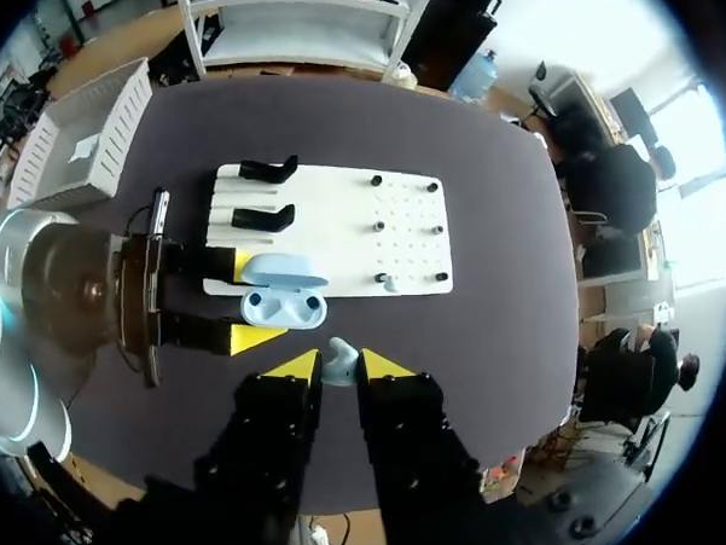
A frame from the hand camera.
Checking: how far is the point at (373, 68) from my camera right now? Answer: I'd say 111.4 cm.
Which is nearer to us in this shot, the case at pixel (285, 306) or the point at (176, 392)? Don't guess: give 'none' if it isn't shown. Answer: The case at pixel (285, 306), by the look of it.
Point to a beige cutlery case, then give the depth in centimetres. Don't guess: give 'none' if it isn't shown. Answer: none
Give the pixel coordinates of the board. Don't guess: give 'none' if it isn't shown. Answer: (338, 203)
